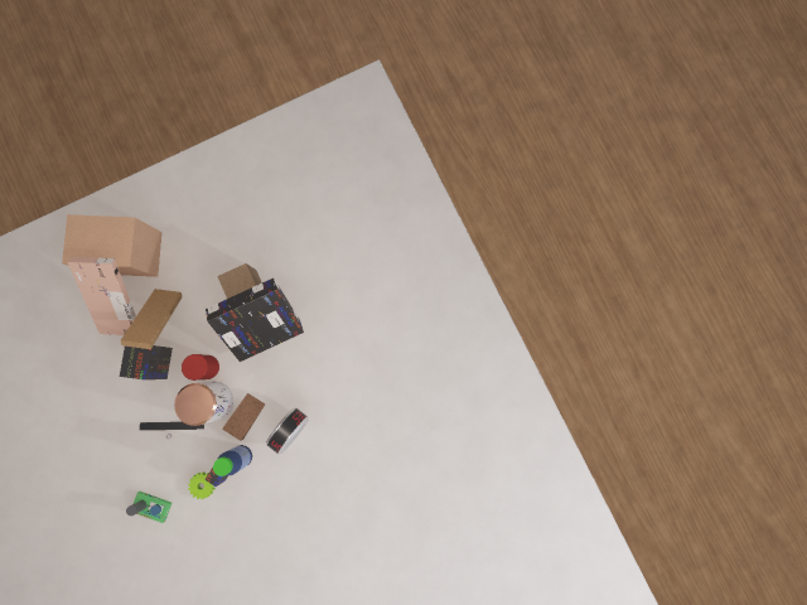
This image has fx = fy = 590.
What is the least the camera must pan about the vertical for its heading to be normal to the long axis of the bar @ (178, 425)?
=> around 1 deg
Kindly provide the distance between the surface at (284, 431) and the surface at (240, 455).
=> around 3.6 in
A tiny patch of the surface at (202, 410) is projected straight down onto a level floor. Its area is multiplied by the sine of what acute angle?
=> around 90 deg
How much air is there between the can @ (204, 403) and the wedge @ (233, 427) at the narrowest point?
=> around 0.3 in
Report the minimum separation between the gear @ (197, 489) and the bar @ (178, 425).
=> around 3.1 in
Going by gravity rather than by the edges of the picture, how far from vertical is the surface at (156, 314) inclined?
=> around 47 deg
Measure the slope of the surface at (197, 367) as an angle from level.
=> around 0 deg
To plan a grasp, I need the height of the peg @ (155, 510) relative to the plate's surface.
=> around 0.3 in
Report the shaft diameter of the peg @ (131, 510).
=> around 0.7 in
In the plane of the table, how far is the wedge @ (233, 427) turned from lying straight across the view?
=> around 59 deg
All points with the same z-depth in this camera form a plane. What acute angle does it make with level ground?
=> around 6 deg
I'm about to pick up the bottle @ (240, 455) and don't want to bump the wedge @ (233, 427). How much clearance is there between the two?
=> around 0.4 in
